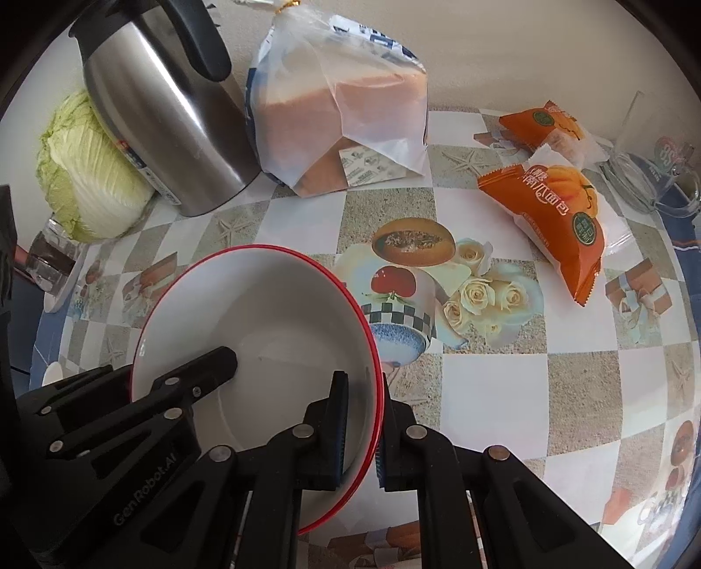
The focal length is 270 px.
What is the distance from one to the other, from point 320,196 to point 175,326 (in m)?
0.14

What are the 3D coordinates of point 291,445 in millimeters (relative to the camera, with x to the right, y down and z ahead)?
(-19, 40, 70)

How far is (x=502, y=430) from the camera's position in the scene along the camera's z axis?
0.391 ft

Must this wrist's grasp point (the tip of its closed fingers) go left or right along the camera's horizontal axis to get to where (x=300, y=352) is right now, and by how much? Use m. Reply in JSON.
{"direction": "left", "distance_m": 0.031}

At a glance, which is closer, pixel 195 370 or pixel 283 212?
pixel 195 370

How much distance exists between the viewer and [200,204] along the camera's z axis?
21.4 cm

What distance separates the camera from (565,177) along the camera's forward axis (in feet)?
0.39

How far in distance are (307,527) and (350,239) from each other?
0.16 metres

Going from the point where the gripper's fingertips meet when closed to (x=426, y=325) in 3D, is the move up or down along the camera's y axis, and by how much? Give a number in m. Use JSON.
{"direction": "up", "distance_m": 0.027}

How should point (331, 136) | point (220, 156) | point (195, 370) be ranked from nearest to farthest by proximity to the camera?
point (195, 370) < point (331, 136) < point (220, 156)

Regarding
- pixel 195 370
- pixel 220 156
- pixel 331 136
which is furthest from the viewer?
pixel 220 156

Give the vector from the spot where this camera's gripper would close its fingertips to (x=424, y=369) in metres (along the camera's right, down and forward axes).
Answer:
(0.036, -0.003, 0.011)

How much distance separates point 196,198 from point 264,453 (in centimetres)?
23.8

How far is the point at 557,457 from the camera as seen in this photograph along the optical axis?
0.10m

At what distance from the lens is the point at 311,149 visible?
140 mm

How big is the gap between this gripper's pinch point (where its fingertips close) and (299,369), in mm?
34

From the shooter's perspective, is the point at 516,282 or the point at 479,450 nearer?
the point at 479,450

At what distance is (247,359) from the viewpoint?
0.14m

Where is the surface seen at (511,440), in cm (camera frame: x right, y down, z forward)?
(8.5, 7.2, 11.6)

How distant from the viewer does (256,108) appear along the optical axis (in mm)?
116

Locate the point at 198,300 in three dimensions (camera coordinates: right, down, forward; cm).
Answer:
(-7.7, -0.4, 11.7)

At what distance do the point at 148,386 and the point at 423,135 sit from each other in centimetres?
22.4

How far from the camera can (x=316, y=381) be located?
13.8 centimetres

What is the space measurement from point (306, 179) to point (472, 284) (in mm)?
133

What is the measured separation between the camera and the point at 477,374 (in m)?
0.13

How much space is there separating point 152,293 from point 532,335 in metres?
0.30

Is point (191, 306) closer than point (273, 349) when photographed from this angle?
Yes
